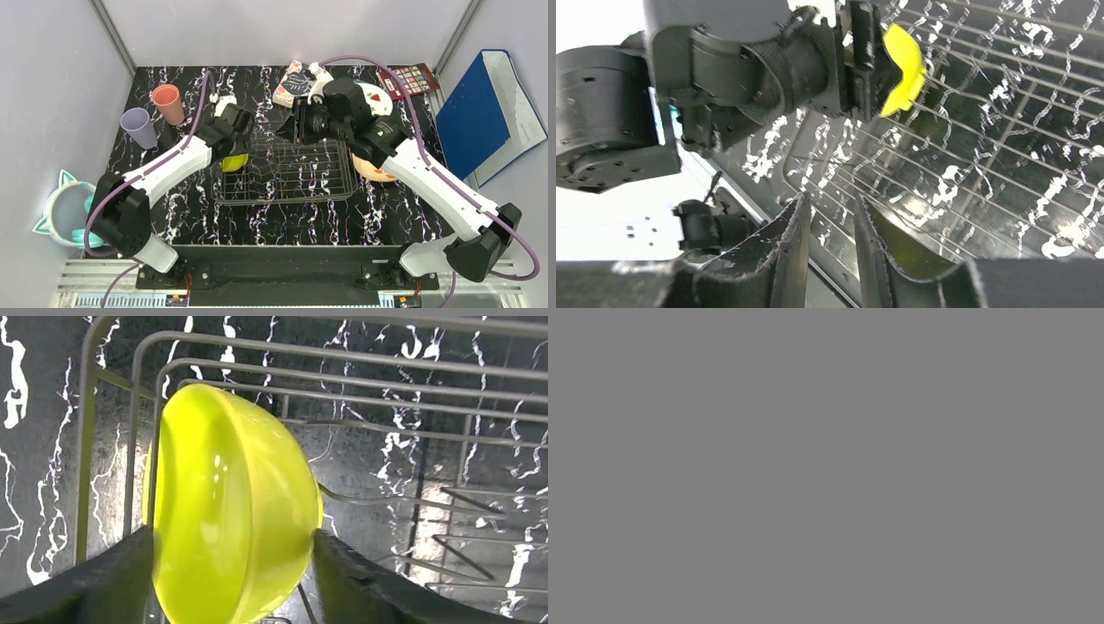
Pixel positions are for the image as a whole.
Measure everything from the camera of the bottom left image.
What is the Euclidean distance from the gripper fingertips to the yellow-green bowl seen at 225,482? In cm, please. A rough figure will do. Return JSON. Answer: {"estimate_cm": 7}
